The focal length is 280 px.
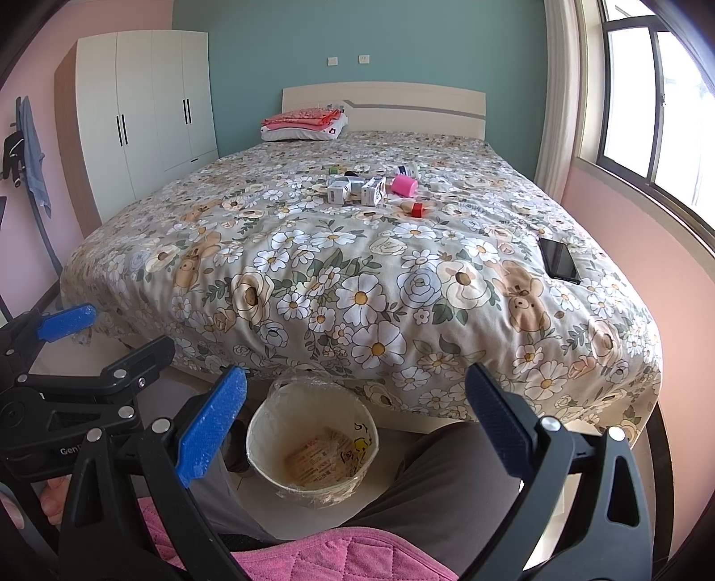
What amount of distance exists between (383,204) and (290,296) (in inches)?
14.46

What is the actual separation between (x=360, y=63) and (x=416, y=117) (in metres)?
0.694

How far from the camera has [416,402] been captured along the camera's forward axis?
45.4 centimetres

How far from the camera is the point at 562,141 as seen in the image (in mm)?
1278

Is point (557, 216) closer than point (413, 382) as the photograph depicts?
No

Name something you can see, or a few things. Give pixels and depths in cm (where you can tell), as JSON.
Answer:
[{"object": "pink roll", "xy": [404, 184], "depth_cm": 69.8}, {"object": "cream bin", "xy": [311, 447], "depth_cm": 66.7}, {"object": "floral bed", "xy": [357, 291], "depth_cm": 39.1}, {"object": "black phone", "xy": [558, 260], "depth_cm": 45.9}, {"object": "window", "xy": [647, 103]}, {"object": "pillow", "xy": [301, 135], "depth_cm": 178.6}]

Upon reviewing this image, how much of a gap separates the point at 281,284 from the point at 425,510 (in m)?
0.365

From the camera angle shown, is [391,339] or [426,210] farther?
[426,210]

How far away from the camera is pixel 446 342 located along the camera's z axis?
0.351m

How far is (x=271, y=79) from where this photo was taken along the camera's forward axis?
190.7cm

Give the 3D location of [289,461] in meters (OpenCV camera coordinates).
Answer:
(-0.171, 0.441, 0.607)

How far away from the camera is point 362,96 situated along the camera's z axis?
186.2 centimetres

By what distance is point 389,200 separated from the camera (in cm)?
68.0

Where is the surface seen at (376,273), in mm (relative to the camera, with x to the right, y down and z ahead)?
(31, -28, 395)

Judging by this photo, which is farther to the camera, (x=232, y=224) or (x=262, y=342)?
(x=232, y=224)

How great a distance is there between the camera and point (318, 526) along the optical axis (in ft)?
1.605

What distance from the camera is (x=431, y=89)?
1.711 meters

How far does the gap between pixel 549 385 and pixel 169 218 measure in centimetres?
100.5
